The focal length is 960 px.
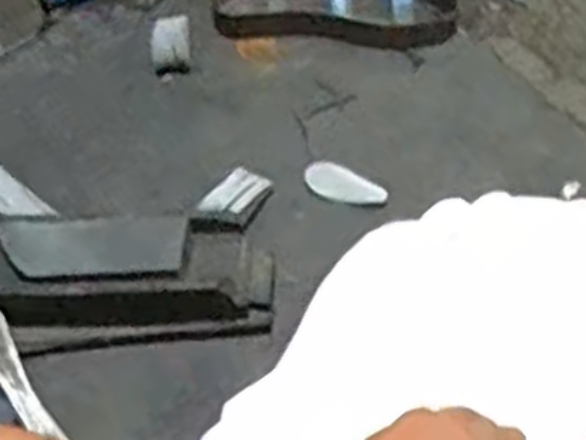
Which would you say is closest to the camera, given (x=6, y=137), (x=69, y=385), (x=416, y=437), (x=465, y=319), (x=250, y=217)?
(x=416, y=437)

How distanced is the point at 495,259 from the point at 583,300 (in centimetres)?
6.4

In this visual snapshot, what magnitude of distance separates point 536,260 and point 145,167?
14.33 inches

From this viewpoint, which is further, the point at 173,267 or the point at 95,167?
the point at 95,167

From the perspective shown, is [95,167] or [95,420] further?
[95,167]

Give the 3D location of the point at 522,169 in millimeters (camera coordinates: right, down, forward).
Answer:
(205, -45, 841)

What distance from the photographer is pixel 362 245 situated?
68.0cm

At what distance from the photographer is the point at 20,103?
90.6cm

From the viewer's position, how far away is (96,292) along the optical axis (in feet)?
2.347

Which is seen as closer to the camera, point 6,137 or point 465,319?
point 465,319

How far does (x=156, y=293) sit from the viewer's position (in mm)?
716

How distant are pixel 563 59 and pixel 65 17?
503 mm

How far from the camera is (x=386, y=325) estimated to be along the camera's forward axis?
65.0 centimetres

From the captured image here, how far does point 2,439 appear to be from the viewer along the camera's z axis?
0.441 metres

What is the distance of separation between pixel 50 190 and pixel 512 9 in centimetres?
48.7

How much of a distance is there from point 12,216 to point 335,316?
28.4 cm

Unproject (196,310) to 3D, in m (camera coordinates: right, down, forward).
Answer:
(-0.072, 0.068, 0.726)

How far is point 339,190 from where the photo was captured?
31.77 inches

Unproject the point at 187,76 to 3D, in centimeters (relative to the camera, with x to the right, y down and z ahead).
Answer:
(-9.8, -13.5, 91.0)

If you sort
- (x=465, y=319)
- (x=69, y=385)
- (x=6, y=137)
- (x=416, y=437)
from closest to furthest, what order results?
(x=416, y=437), (x=465, y=319), (x=69, y=385), (x=6, y=137)

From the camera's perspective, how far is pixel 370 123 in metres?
0.876

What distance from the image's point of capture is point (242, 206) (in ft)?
2.612

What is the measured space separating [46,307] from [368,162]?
30.1 cm
